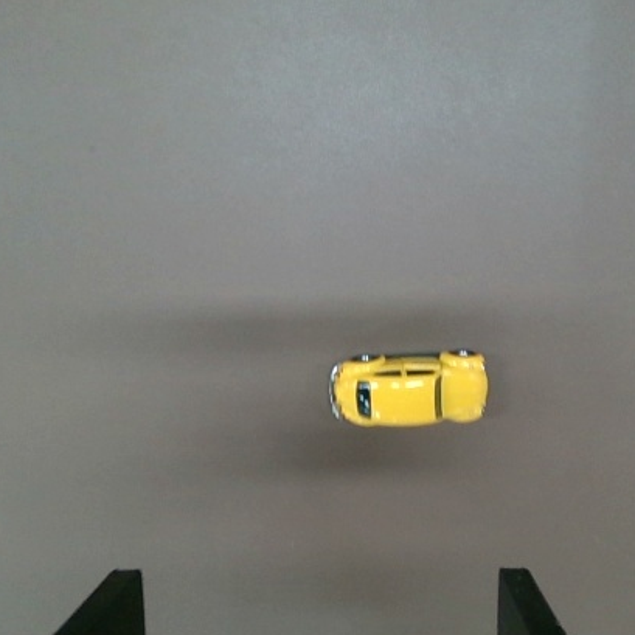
The arm's lateral step to align the jaws with the car at (433, 387) is 5.8 centimeters right.
Along where the gripper points, the separation between its tips and the car at (433, 387) is 23.4 centimeters.
In image space, the end effector points at the car at (433, 387) after moving up.
